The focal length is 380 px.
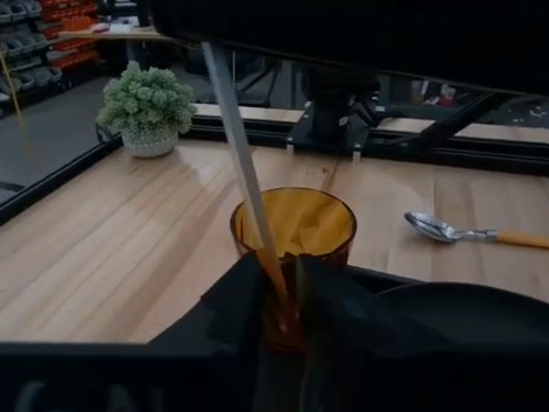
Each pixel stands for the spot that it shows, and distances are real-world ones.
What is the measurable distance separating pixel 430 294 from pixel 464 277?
9.0 centimetres

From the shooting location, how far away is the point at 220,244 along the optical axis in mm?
443

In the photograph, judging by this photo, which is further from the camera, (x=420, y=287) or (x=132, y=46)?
(x=132, y=46)

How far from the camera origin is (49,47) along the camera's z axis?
430.7cm

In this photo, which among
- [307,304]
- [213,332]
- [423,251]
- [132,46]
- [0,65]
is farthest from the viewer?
[0,65]

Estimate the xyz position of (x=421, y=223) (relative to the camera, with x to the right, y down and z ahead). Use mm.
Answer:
(164, 20, 435)

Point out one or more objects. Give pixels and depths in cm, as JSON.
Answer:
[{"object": "cup", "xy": [296, 229], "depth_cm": 30.9}]

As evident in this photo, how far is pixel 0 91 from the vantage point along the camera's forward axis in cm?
375.5

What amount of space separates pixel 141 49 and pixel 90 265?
9.790 feet

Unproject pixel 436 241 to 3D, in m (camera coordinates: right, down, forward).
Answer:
(0.184, 0.040, 0.441)

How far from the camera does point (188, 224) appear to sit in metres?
0.477

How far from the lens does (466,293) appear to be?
1.063 feet

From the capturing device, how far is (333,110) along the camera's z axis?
1.990 feet

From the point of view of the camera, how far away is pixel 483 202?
51.2 cm

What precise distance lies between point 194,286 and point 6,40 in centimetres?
465.3

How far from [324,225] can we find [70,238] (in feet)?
1.101

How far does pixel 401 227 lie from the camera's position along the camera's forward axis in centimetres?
46.4

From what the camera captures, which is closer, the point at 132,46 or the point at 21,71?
the point at 132,46
